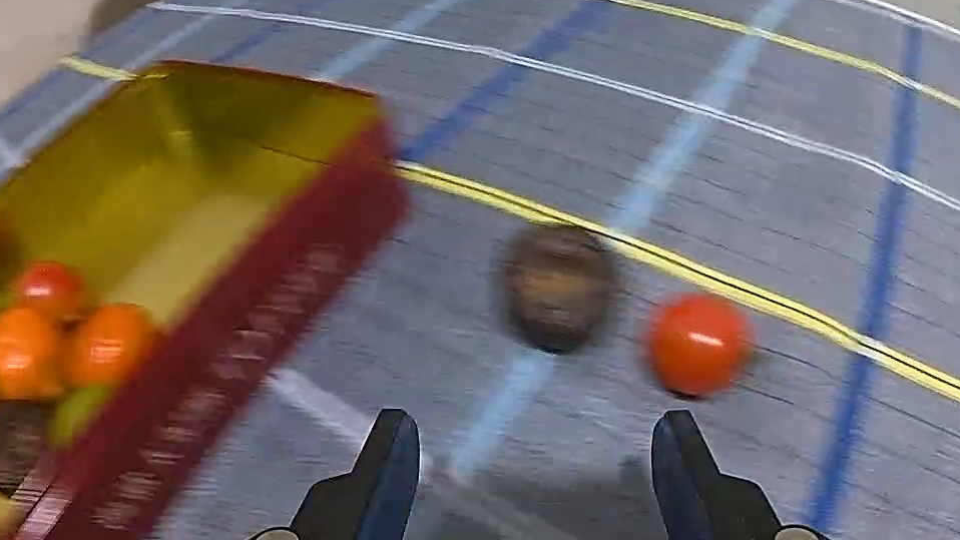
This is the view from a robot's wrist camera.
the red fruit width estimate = 1.3 in.
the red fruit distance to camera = 6.7 in.
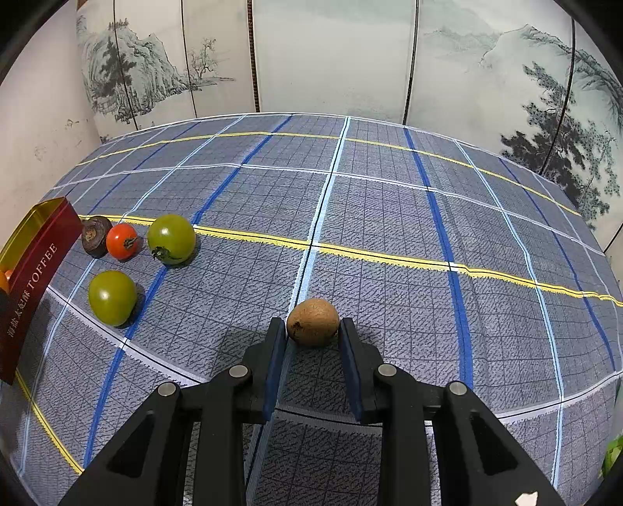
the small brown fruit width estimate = 0.9 in.
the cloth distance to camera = 7.4 in.
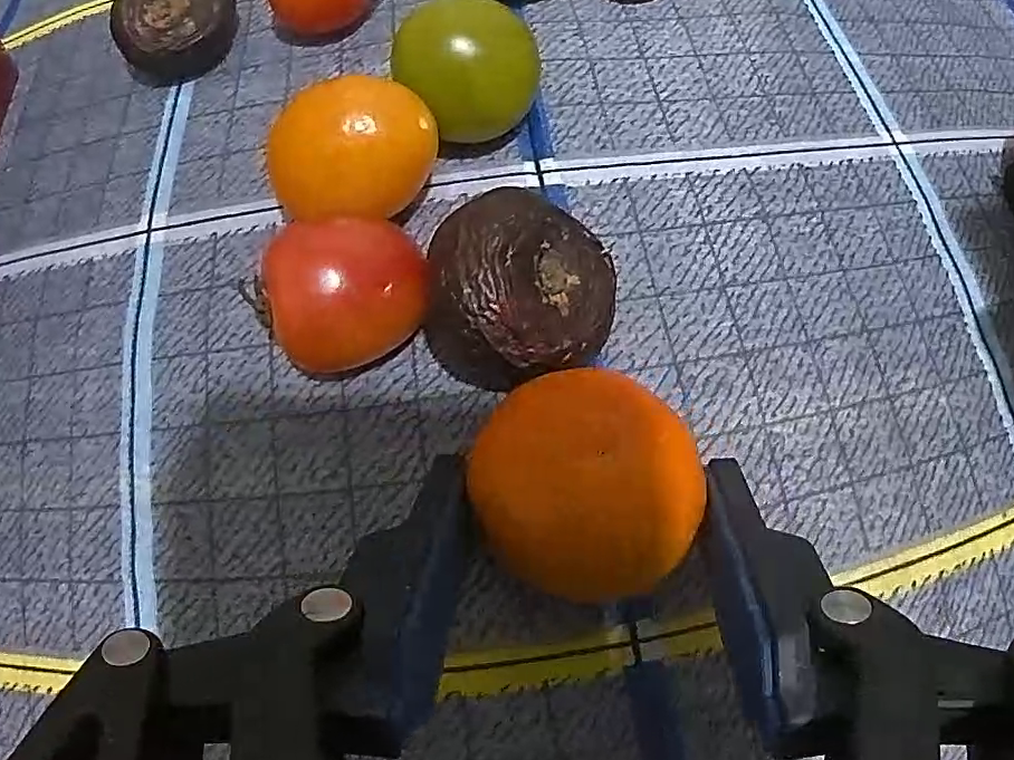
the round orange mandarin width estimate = 1.5 in.
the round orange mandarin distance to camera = 3.9 in.
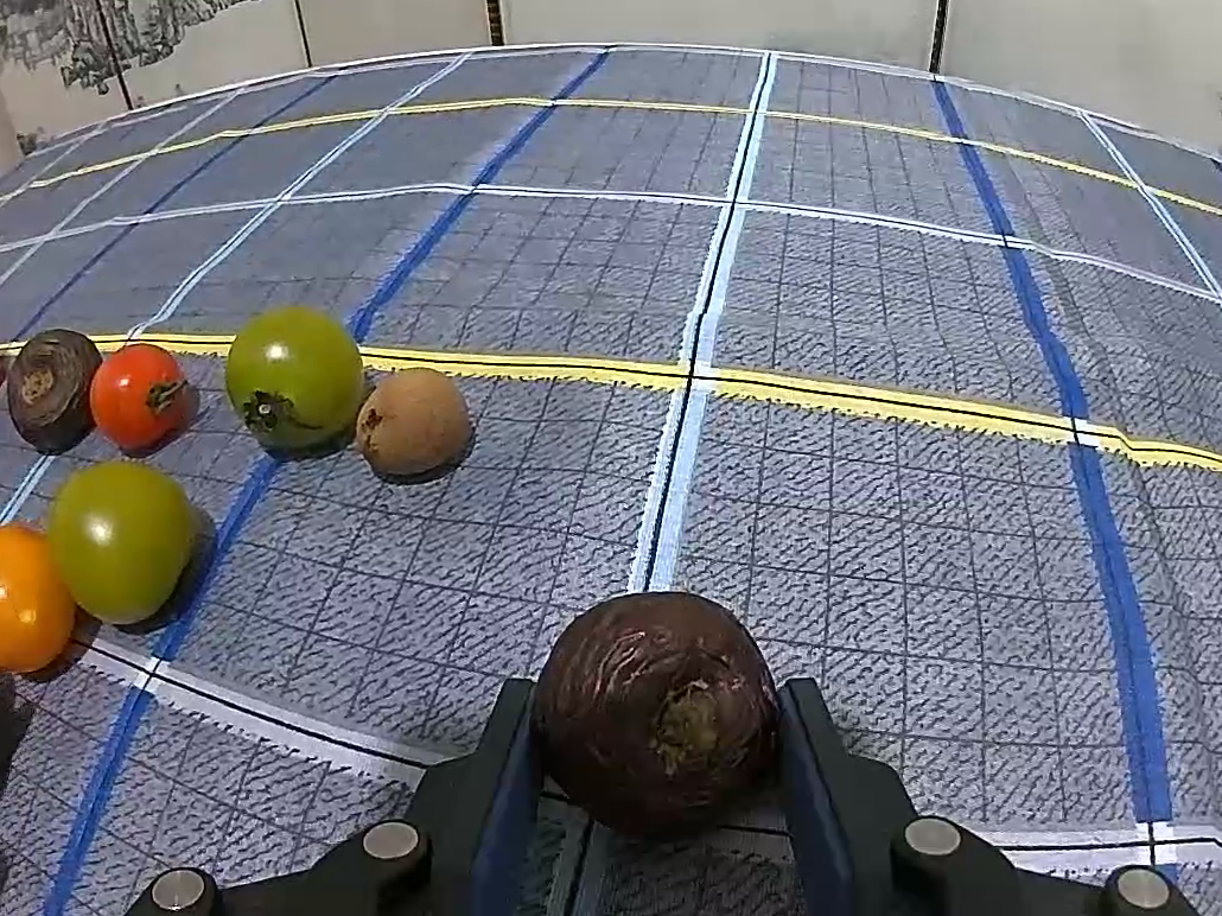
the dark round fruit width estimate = 1.4 in.
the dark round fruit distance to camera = 4.0 in.
